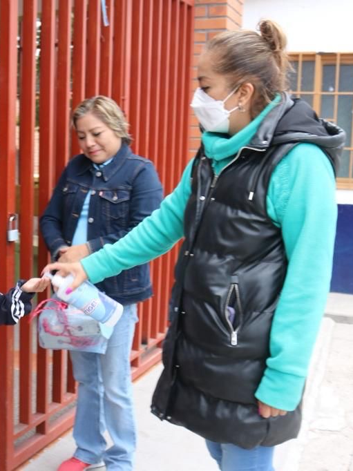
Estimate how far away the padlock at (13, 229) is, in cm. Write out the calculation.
Edges: (13, 213), (13, 242)
True span: about 13.2 cm
Span in pixels = 242 - 213 = 29 px
Focal length: about 640 px
Distance from the camera = focal length * true span / span in pixels = 640 * 13.2 / 29 = 291.3 cm
